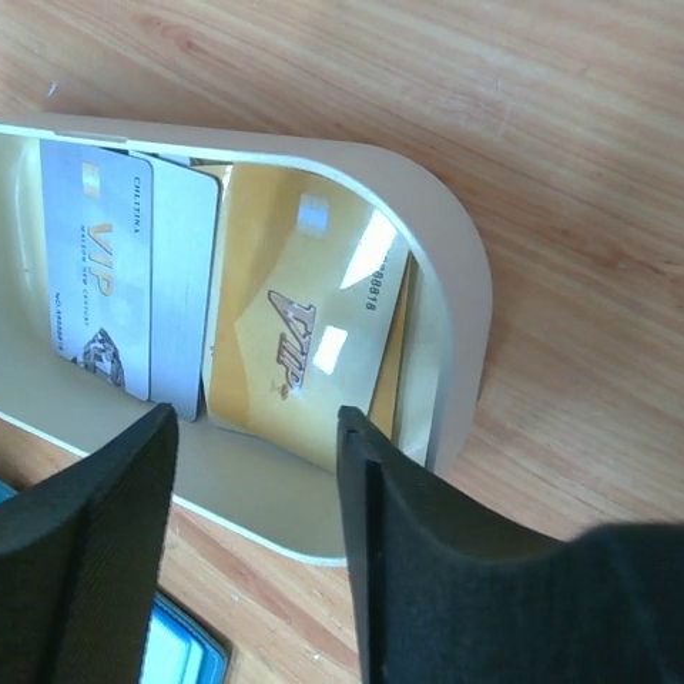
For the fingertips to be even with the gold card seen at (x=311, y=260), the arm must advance 4 cm.
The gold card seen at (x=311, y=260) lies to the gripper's right.
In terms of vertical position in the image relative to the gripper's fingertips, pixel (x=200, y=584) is further down.
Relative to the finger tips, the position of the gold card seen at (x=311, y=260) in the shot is higher.
